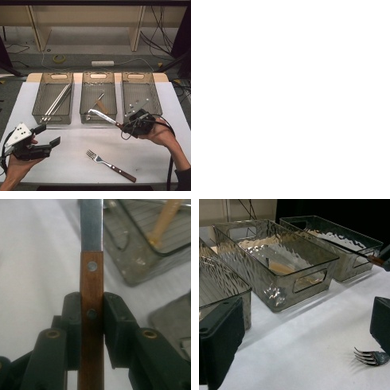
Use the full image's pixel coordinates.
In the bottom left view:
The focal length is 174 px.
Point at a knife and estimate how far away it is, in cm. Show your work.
Location: (91, 278)
Edge pixels: (80, 294), (103, 294)
Apparent span = 103 - 80 = 23 px
Physical span: about 1.1 cm
Depth = focal length * physical span / apparent span = 174 * 1.1 / 23 = 8.3 cm
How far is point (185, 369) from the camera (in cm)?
4.9
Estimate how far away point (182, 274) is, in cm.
22.1
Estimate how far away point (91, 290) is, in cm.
8.5
